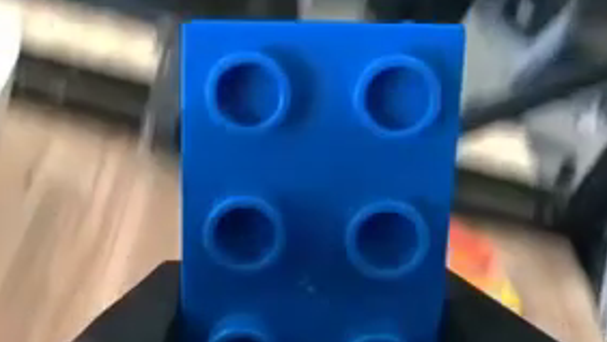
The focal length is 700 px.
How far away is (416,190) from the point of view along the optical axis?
80 millimetres

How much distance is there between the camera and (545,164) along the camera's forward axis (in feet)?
2.530

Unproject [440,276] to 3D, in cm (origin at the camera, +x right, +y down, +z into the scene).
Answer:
(1.5, 1.2, 8.2)

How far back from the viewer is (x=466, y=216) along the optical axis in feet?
2.188

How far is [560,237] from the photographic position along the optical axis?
0.695 metres

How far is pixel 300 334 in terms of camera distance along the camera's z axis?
8.3 centimetres

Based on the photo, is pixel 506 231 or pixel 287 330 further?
pixel 506 231

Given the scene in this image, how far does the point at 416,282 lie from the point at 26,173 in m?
0.504

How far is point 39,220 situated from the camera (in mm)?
497

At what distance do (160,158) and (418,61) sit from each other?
540 mm

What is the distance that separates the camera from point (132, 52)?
2.332 feet

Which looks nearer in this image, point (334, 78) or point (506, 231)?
point (334, 78)

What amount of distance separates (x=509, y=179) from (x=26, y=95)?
46.7 centimetres

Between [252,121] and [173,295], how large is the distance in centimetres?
2.7

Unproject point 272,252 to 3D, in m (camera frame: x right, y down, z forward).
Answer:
(-0.004, 0.009, 0.079)

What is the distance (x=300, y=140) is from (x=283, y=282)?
0.055 feet

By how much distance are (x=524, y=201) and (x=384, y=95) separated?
650 millimetres

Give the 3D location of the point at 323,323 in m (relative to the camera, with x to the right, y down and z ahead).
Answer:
(0.002, 0.018, 0.082)

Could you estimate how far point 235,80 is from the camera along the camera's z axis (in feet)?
0.254

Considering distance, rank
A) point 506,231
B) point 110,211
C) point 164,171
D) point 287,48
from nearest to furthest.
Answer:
point 287,48 → point 110,211 → point 164,171 → point 506,231

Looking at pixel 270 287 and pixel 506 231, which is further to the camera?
pixel 506 231

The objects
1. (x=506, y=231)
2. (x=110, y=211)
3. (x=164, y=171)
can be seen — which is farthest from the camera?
(x=506, y=231)

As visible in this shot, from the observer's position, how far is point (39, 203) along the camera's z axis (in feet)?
1.674
